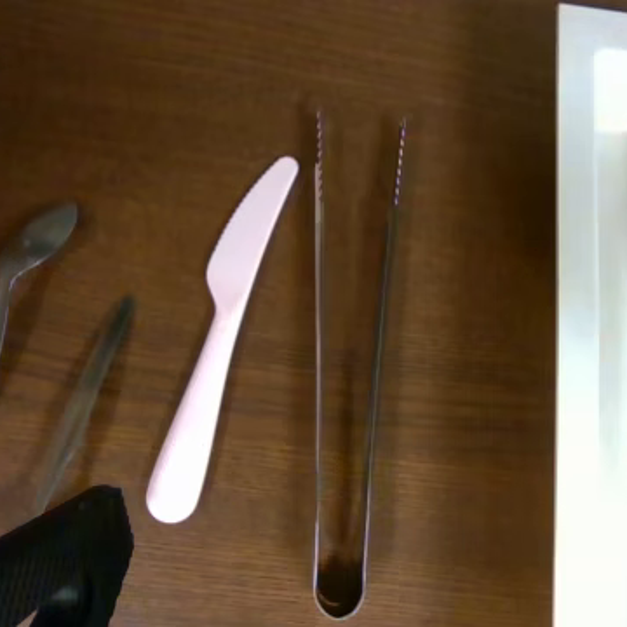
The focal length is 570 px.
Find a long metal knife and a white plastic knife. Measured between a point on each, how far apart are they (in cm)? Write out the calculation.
Long metal knife: pixel (68, 436), depth ≈ 24.2 cm
White plastic knife: pixel (237, 253), depth ≈ 26.2 cm
Gap across the image ≈ 10.5 cm
Depth gap = 26.2 - 24.2 = 2.0 cm
Distance = √(gap across the image² + depth gap²) = √(10.5² + 2.0²) = 10.7 cm
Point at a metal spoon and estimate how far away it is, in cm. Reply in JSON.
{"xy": [44, 234], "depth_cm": 25.6}
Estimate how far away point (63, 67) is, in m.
0.27
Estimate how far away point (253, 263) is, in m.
0.26
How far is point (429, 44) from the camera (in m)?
0.30
